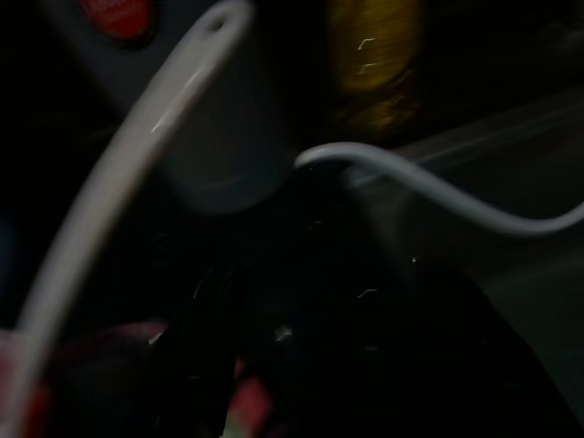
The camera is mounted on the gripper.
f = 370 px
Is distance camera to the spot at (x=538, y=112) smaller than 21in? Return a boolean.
true
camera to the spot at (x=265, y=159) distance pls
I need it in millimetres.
I'd estimate 284mm.
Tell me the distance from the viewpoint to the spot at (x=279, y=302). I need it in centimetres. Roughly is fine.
Estimated at 23cm.
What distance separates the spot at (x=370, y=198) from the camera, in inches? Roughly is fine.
13in.
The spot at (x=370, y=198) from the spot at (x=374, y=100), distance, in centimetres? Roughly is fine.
Straight line: 9cm.
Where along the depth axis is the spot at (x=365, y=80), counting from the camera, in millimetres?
Around 333mm.
